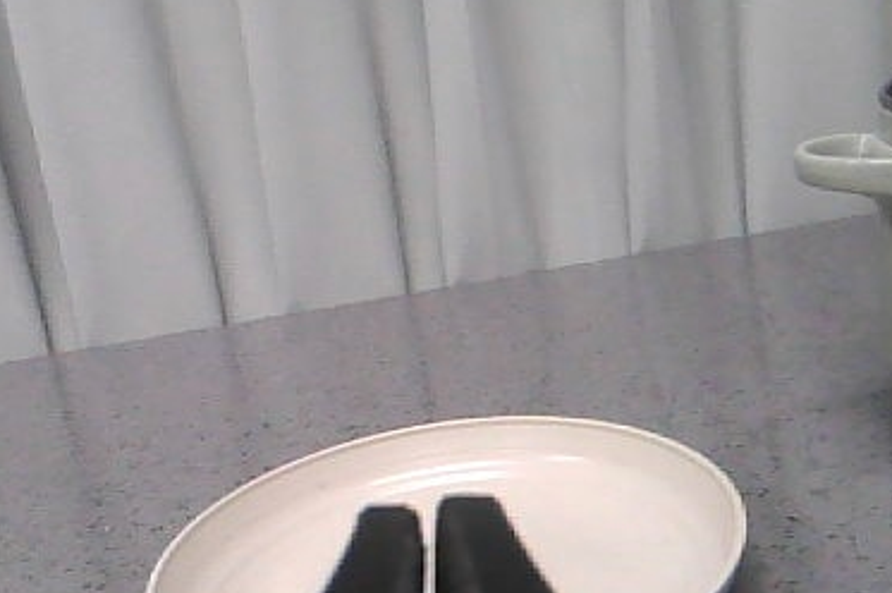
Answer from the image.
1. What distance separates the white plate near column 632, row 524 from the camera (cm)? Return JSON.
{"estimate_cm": 41.9}
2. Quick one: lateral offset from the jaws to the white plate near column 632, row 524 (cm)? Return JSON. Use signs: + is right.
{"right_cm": 7.8}
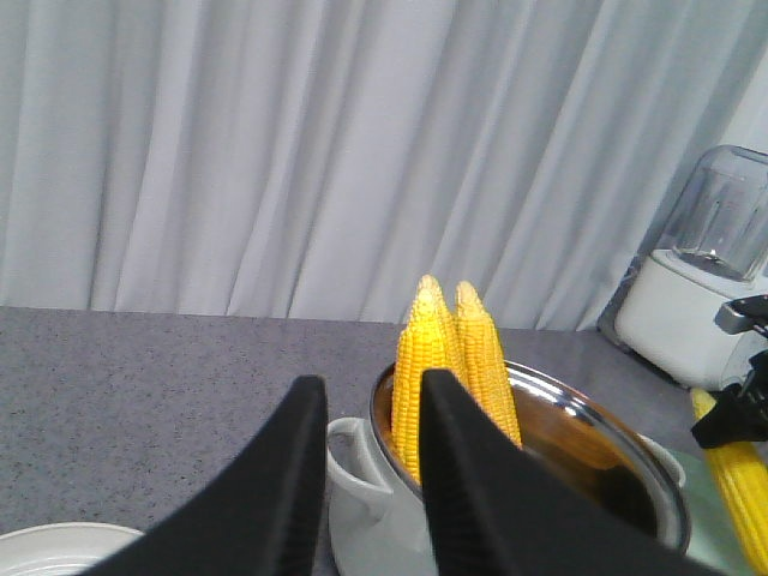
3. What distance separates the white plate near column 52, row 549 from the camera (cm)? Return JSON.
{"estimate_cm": 39.2}
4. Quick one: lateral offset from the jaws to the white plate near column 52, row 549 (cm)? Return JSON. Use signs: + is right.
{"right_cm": -20.5}
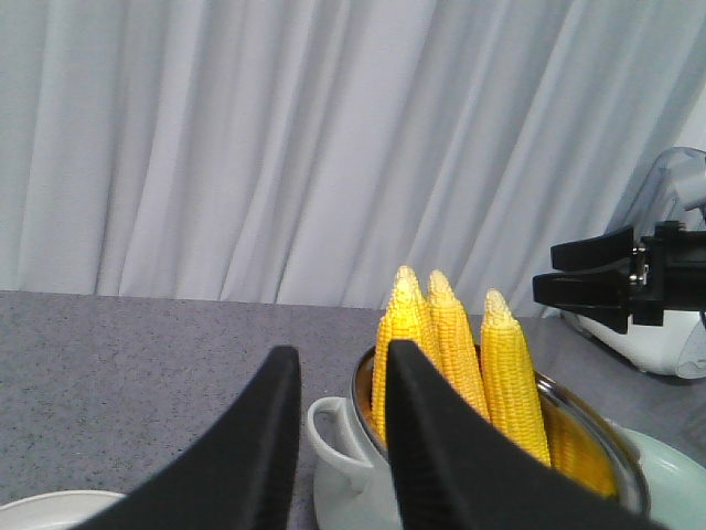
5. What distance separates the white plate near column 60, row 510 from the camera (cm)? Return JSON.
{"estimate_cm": 39.4}
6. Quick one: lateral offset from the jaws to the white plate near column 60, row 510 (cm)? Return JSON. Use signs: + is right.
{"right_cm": -19.7}
